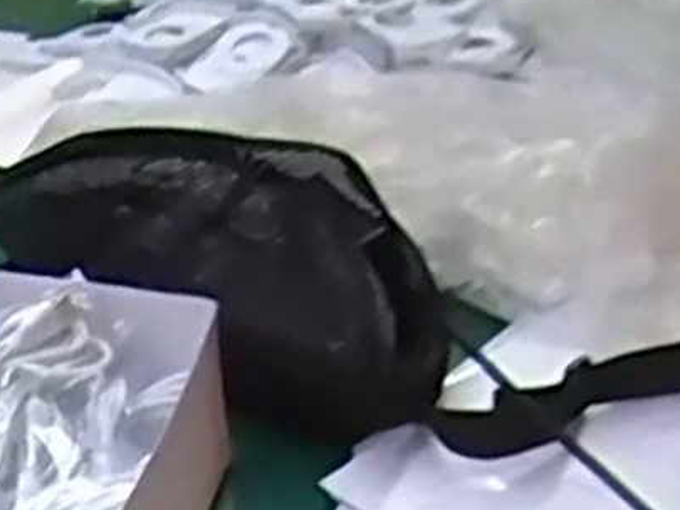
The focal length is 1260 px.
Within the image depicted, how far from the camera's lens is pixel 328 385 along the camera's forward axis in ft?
1.971

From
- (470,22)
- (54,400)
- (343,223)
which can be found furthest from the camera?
(470,22)

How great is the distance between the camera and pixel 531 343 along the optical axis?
0.680m

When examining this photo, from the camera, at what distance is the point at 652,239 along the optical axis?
77.4 centimetres

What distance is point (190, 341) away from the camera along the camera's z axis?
0.539 meters

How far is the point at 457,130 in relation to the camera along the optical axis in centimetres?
74.4

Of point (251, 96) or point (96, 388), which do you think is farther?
point (251, 96)

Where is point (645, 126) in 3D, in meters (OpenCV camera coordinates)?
(0.176, -0.074, 0.762)

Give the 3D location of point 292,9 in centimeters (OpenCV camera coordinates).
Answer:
(-3.5, -17.8, 92.8)

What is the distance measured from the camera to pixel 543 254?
68.7cm

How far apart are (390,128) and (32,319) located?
0.307 meters

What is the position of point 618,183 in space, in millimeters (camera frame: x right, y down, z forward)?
(155, -39, 734)

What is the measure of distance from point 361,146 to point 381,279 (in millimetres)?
193

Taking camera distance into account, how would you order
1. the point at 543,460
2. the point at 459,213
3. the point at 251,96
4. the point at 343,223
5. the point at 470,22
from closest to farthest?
the point at 543,460 → the point at 343,223 → the point at 459,213 → the point at 251,96 → the point at 470,22

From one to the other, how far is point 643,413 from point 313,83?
0.295 m

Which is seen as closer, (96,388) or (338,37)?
(96,388)

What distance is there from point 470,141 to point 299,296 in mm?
165

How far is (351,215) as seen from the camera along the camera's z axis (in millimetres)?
643

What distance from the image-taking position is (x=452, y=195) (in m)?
0.733

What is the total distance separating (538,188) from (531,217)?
16 mm

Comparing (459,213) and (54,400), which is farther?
(459,213)

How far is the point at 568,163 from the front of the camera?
0.717 meters

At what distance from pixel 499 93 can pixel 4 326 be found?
0.393 meters
